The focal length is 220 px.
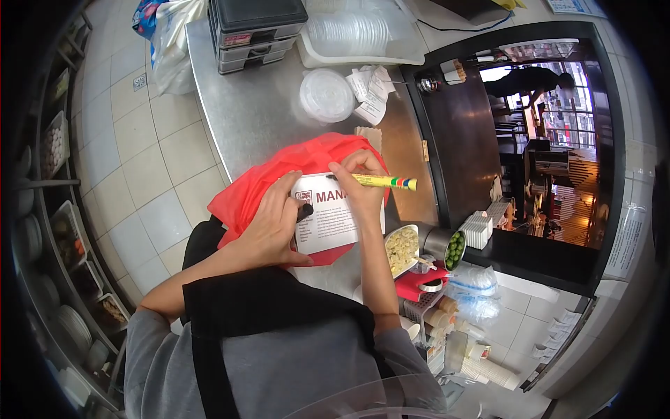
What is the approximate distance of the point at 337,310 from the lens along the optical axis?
26.6 centimetres

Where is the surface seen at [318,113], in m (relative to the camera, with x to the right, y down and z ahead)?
(-0.051, -0.218, 0.432)

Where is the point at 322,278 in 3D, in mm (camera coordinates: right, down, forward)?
(-51, 170, 550)

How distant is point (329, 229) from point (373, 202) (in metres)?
0.091

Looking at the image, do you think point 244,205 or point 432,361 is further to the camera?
point 432,361

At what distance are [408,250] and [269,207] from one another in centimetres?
45.2

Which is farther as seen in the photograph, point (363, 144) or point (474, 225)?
point (474, 225)

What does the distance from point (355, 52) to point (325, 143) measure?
0.241 meters

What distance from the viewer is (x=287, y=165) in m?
0.386

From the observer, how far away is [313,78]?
41.7 cm

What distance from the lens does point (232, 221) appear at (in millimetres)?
328

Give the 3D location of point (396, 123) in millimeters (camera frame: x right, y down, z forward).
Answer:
(167, -278, 609)

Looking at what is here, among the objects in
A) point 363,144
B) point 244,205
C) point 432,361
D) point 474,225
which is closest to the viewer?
point 244,205

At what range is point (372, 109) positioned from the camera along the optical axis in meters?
0.514

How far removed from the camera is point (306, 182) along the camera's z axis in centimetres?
31.8

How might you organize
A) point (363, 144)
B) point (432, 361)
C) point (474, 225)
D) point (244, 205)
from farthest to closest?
point (432, 361) > point (474, 225) > point (363, 144) > point (244, 205)

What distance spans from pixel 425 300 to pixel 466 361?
2.401 feet

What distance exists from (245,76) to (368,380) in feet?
1.904

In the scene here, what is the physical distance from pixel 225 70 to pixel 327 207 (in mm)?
378

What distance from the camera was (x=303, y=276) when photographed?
525 millimetres

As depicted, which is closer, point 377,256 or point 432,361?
point 377,256

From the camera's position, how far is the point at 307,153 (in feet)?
1.307

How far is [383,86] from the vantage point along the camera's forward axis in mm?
526
